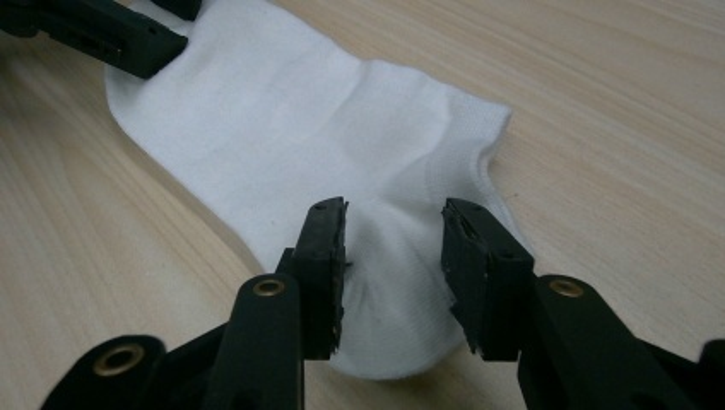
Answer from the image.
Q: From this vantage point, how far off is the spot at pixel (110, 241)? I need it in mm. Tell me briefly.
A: The distance between the lens and the spot at pixel (110, 241) is 130mm.
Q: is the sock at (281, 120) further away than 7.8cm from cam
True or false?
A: true
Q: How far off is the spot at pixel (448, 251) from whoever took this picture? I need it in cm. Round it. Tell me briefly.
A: The spot at pixel (448, 251) appears at a camera distance of 9cm.
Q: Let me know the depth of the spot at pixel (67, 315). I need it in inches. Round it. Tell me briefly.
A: The camera sees the spot at pixel (67, 315) at a depth of 5in.
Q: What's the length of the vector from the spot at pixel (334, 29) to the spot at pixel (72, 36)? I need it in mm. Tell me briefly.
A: As the crow flies, the spot at pixel (334, 29) to the spot at pixel (72, 36) is 99mm.
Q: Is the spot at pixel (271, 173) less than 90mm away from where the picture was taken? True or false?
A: false
